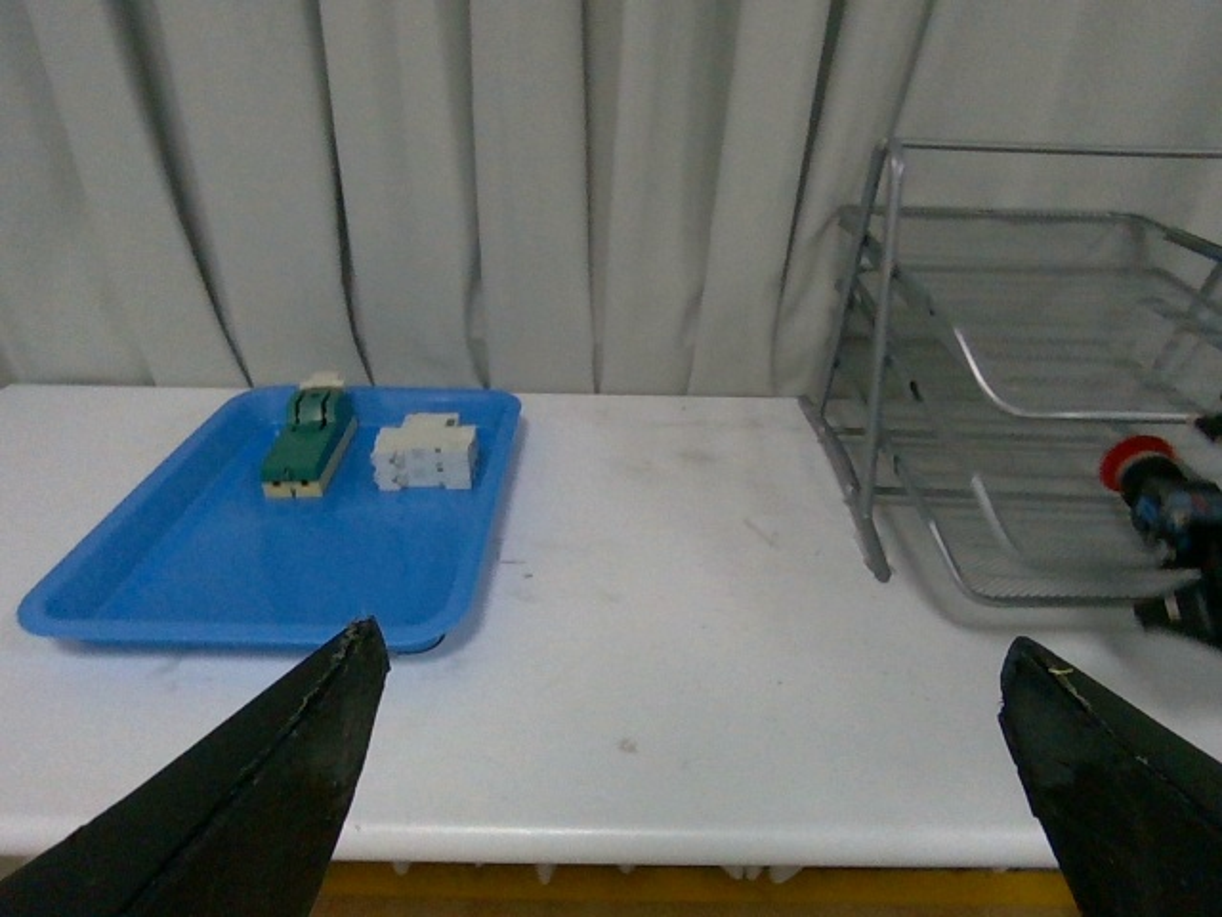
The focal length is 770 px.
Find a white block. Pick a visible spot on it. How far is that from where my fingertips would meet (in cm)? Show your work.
Where the fingertips would meet: at (676, 630), depth ≈ 10.2 cm
White block: at (430, 457), depth ≈ 59.0 cm
Forward = object depth − fingertip depth = 59.0 − 10.2 = 48.8 cm
Right of the fingertips ≈ -14.8 cm
Down from the fingertips ≈ -3.1 cm
Distance = √(forward² + right² + down²) = √(48.8² + (-14.8)² + (-3.1)²) = 51.1 cm
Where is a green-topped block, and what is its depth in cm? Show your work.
Location: (308, 449)
Edges: (283, 430), (343, 456)
Span in the image = √((343 − 283)² + (456 − 430)²) = 65 px
Real span ≈ 5.1 cm
Distance from the camera = focal length × real span / span in the image = 770 × 5.1 / 65 = 60.4 cm
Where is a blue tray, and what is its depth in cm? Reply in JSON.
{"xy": [231, 554], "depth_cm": 54.1}
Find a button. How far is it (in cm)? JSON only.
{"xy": [1119, 459], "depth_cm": 44.3}
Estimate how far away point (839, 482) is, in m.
0.633
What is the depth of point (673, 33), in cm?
56.5
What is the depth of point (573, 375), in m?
0.737
